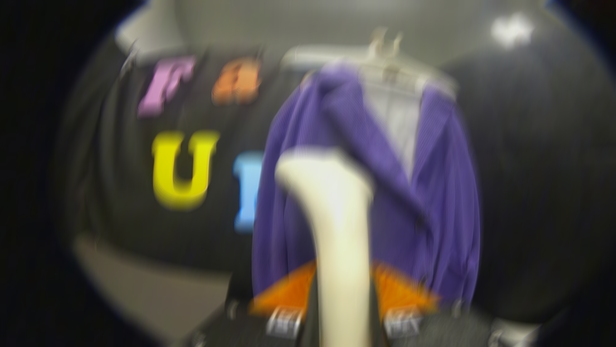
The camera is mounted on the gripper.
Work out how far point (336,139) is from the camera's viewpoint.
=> ~24.6cm
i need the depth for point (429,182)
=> ~25.4cm
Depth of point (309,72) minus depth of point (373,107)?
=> ~4.8cm
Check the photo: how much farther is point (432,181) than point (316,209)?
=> ~12.4cm
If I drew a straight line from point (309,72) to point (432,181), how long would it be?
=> ~29.9cm
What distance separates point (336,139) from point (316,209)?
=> ~14.2cm
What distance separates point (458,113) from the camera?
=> ~69.6cm
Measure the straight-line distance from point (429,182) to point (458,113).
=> ~76.1cm
